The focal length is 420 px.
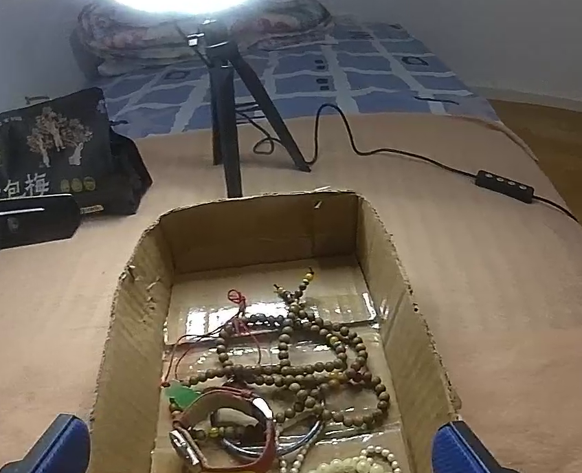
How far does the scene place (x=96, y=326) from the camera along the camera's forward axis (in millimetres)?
322

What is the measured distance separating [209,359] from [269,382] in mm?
51

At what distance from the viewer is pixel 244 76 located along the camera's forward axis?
0.421 meters

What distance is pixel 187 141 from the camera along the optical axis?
606 millimetres

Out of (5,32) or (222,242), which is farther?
(5,32)

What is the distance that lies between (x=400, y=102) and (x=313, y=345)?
54.8 cm

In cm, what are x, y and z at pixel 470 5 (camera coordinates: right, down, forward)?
(72.4, -94.6, 140.9)

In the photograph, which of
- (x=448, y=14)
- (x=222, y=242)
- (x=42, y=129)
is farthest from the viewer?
(x=448, y=14)

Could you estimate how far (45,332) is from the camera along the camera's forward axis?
0.320 m

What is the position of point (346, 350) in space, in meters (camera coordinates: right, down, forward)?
(0.038, 0.076, 0.278)

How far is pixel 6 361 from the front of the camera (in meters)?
0.295

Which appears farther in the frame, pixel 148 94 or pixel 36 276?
pixel 148 94

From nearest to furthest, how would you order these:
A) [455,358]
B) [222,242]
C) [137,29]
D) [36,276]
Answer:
[455,358] → [222,242] → [36,276] → [137,29]

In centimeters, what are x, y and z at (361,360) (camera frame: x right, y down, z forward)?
(4.7, 7.9, 26.3)

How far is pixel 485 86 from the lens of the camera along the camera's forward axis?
1617mm

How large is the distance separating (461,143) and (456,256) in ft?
0.819

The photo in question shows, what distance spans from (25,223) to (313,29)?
44.83 inches

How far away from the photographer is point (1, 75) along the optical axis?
2.539 feet

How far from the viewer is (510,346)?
0.275 meters

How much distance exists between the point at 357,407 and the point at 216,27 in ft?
1.196

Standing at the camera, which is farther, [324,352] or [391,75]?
[391,75]

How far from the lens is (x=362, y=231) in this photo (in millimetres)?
326

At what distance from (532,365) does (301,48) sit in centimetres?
103.7
